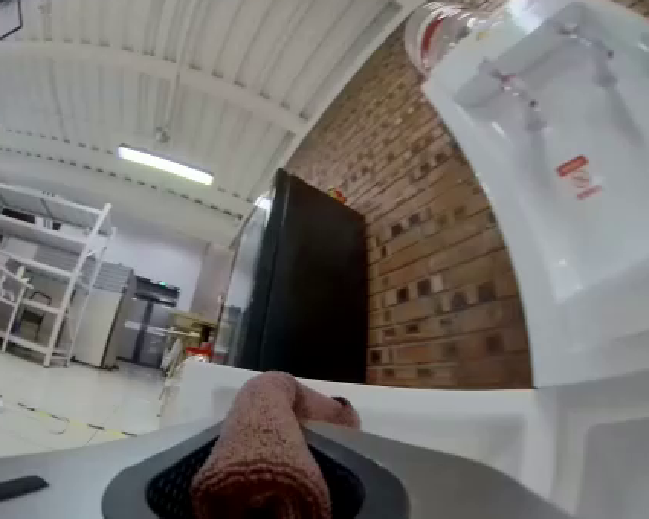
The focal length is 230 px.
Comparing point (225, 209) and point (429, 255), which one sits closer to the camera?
point (429, 255)

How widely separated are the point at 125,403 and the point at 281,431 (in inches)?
77.93

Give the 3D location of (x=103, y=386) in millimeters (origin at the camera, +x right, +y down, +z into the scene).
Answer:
(-1962, 1131, 1260)

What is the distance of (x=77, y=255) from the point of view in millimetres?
1949

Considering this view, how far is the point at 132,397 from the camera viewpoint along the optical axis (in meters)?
1.249

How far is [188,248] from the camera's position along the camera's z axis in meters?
3.848

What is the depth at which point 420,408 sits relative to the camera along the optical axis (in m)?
0.138

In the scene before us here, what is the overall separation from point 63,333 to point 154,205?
2425mm

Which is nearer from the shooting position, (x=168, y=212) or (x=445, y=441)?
(x=445, y=441)

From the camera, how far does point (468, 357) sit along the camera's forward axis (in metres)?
0.493

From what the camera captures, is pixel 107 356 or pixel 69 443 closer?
pixel 69 443

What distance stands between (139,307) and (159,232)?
146.9 centimetres

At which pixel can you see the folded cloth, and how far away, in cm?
(257, 492), 3.9 cm

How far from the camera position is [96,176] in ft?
8.558

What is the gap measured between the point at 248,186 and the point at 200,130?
102.6 cm

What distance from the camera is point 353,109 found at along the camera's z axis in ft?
4.876

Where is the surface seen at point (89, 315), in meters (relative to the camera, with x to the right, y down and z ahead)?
(-3.398, 0.718, 2.194)

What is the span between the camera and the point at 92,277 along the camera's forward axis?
2113 millimetres
